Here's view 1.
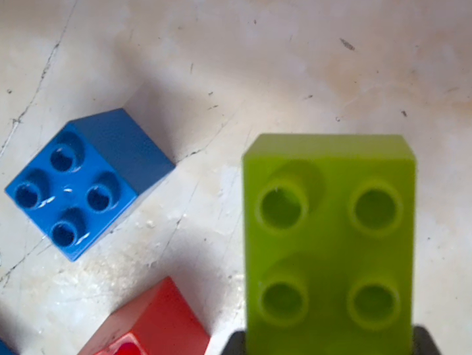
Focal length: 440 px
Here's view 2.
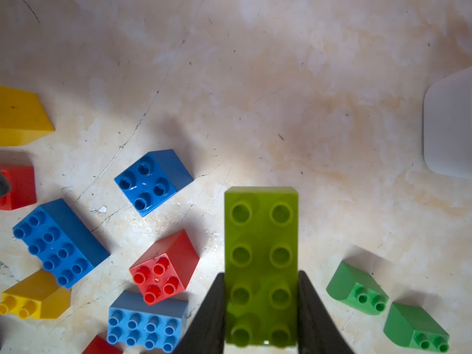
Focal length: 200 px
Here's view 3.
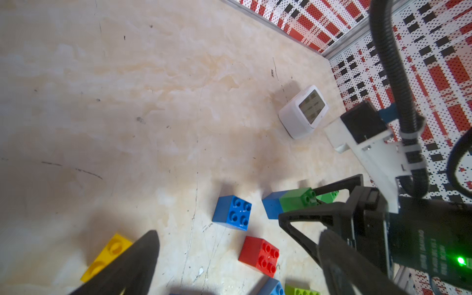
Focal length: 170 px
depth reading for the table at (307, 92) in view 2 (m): 0.158
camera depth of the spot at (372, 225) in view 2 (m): 0.171
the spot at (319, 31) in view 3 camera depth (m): 0.588
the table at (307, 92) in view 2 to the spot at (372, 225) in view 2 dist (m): 0.127
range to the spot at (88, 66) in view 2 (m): 0.172
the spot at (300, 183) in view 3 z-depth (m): 0.350
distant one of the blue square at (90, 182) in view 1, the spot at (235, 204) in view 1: spot at (235, 204) in view 1
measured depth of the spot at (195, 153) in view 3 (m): 0.235
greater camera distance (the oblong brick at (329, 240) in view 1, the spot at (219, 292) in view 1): spot at (219, 292) in view 1
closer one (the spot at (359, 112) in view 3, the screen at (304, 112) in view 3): spot at (359, 112) in view 3
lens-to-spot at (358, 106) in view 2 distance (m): 0.156
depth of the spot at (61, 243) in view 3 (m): 0.143
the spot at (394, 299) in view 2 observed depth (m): 0.180
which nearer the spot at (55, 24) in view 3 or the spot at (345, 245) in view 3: spot at (345, 245) in view 3
